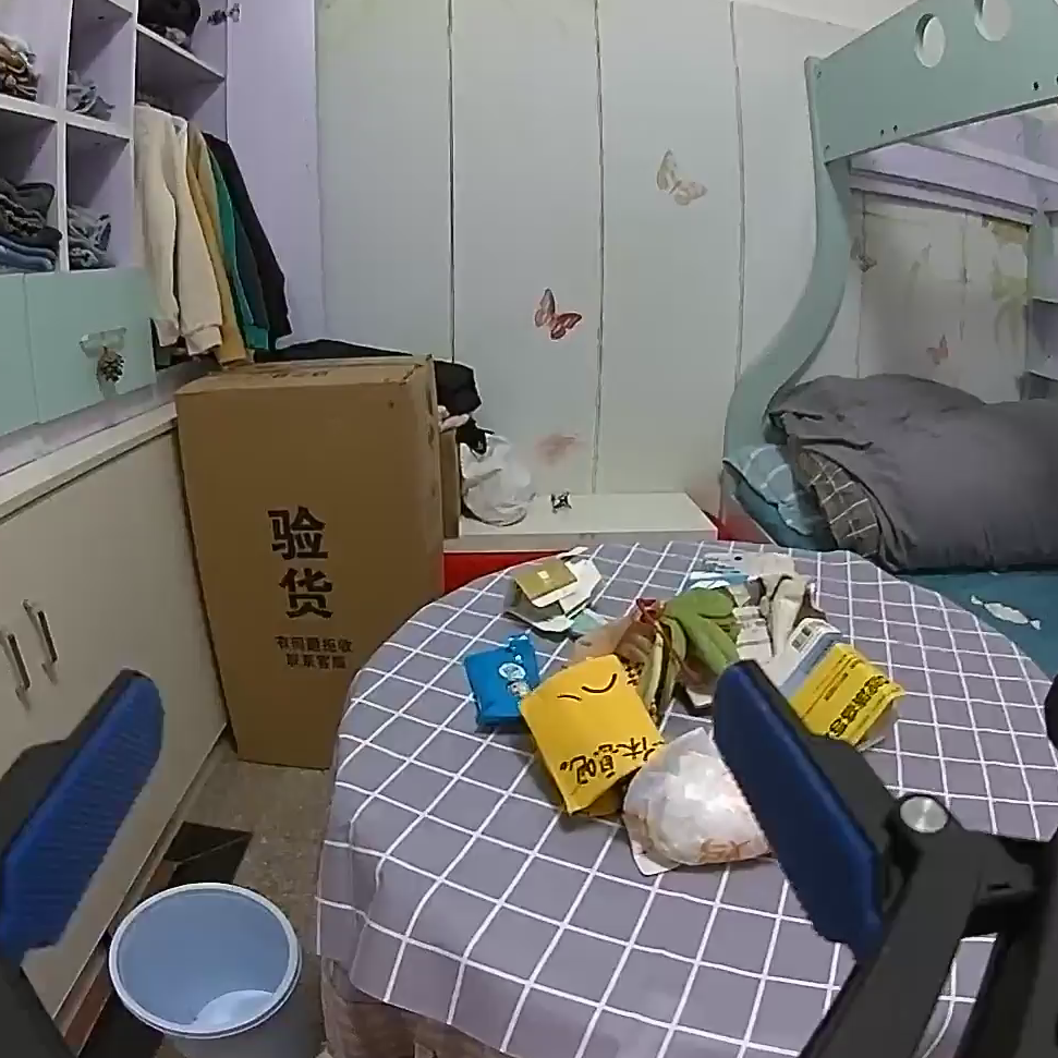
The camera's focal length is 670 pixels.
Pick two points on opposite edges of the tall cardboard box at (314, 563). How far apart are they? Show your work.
True size ≈ 46.8 cm
Edges: (199, 575), (441, 552)
Size in the image = √((441 − 199)² + (575 − 552)²) = 243 px
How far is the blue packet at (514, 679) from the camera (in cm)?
46.5
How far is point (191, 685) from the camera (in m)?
1.218
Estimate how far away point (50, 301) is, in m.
0.915
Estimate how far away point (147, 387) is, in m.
1.246
